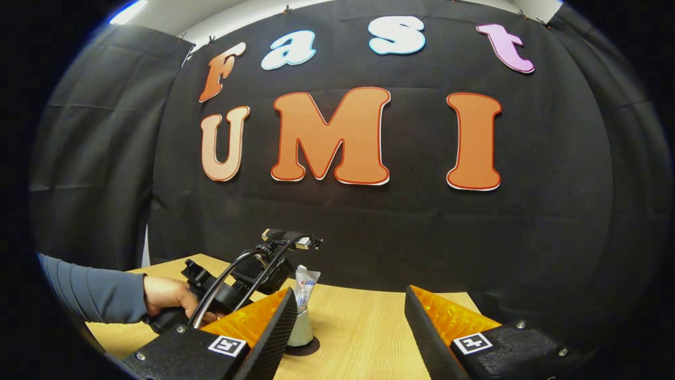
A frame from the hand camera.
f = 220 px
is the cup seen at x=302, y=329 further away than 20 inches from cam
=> Nope.
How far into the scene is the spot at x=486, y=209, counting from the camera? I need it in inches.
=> About 18.4 inches.
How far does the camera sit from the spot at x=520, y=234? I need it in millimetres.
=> 431 millimetres.
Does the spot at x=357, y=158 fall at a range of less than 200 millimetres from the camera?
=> Nope.
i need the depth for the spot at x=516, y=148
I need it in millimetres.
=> Looks like 421 millimetres.
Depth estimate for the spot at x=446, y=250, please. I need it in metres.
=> About 0.519 metres.
